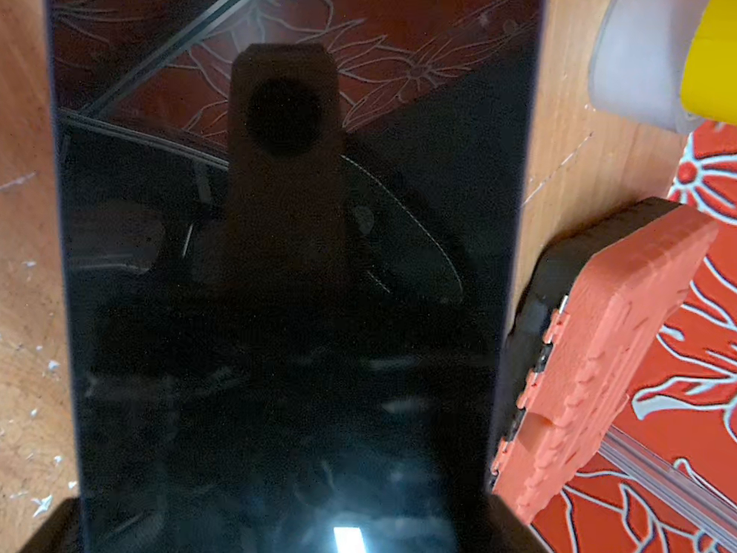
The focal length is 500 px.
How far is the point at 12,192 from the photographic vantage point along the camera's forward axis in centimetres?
10.5

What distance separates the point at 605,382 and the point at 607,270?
113mm

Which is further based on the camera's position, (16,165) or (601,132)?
(601,132)

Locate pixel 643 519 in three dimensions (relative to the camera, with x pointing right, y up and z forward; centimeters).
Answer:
(37.0, -31.3, 81.5)

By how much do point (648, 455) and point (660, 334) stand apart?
0.832 feet

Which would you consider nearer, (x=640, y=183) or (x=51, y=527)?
(x=51, y=527)

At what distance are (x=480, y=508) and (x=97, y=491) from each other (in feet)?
0.22

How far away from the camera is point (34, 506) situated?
0.15 meters

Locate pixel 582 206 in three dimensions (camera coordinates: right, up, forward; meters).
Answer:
(0.144, 0.048, 0.385)

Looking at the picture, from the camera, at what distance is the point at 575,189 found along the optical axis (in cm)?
36.3

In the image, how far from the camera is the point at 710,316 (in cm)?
61.7

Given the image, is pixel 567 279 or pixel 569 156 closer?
pixel 569 156

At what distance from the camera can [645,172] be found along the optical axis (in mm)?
453

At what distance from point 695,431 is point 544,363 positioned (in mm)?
477

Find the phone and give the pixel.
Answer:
(290, 239)

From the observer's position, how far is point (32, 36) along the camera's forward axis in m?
0.09

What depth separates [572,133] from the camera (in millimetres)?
316

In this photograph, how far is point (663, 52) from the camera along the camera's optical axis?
263mm
